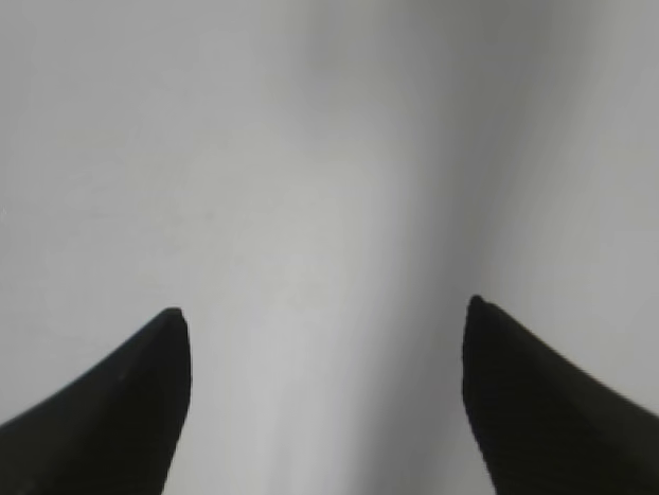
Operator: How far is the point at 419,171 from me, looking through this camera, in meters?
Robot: 0.27 meters from the camera.
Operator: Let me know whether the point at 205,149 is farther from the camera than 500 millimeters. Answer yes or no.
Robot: No.
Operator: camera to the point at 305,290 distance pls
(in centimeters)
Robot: 29 centimeters.
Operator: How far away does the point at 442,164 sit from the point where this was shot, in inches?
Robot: That's 10 inches.
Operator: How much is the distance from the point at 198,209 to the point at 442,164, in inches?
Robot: Just about 5 inches.
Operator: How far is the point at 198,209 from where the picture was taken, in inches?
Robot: I'd estimate 11 inches.
